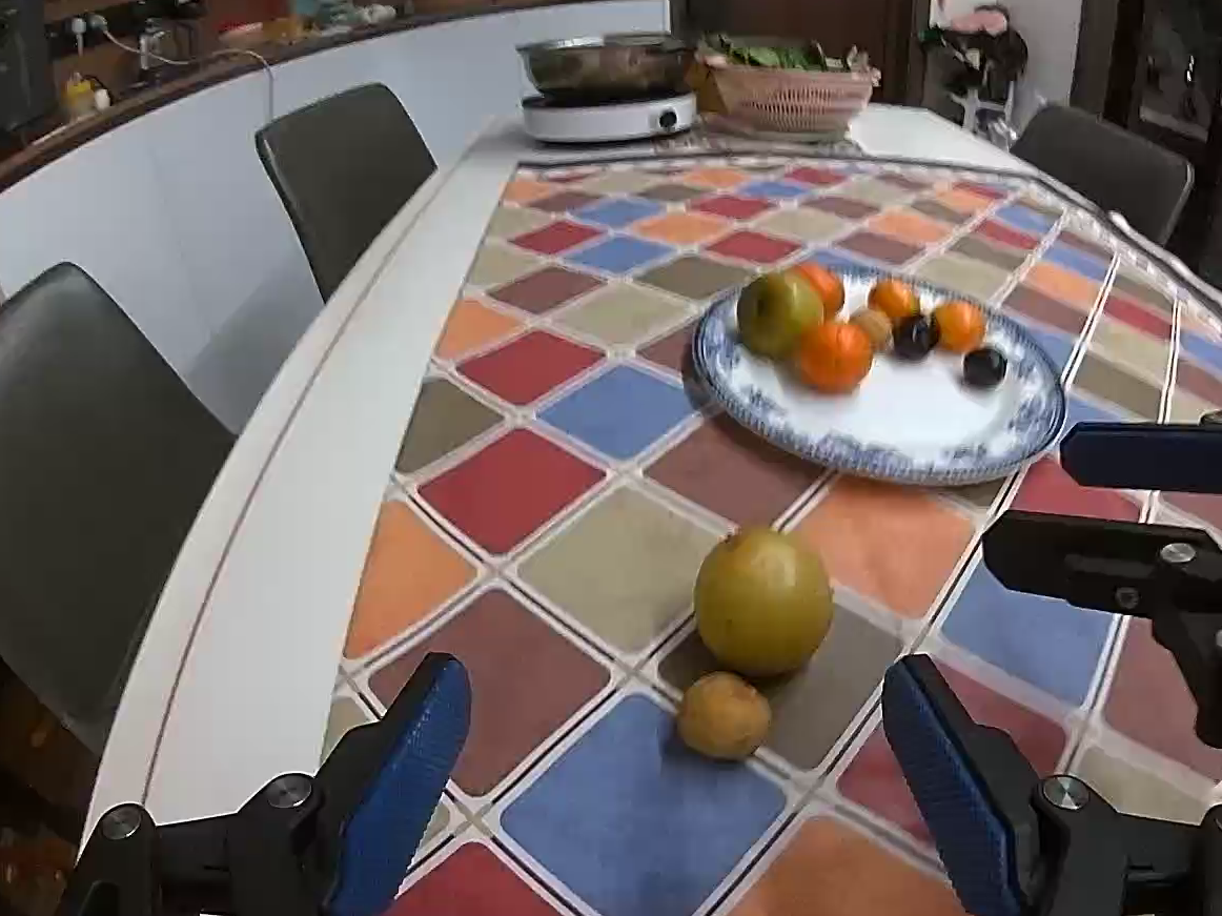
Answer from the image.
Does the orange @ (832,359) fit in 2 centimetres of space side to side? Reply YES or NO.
NO
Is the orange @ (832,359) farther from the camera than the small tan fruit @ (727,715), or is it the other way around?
orange
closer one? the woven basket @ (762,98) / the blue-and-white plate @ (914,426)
blue-and-white plate
